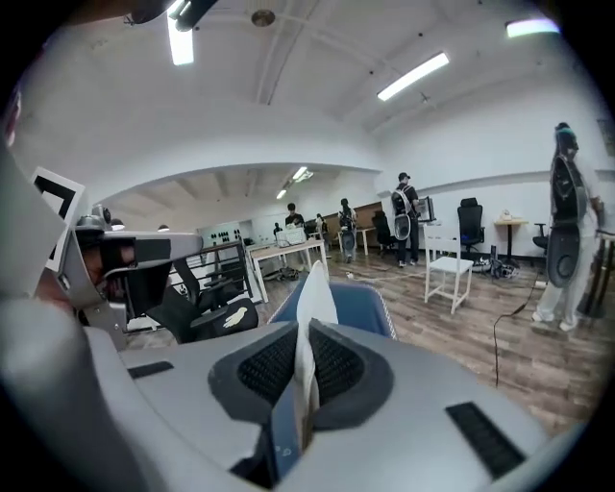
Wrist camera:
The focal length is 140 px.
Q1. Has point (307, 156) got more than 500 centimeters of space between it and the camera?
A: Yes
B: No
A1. B

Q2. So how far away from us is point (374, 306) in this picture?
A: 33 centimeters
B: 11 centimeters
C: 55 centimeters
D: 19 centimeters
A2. A

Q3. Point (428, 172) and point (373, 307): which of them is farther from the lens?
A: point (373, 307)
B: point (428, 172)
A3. B

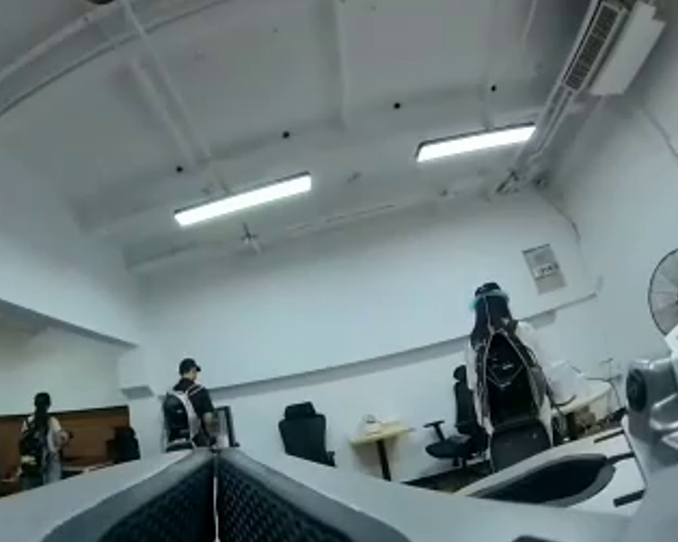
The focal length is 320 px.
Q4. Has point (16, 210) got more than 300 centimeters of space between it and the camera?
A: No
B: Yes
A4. A

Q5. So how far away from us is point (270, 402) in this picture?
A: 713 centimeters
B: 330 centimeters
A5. B

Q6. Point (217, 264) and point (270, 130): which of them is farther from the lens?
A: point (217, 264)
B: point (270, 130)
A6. A

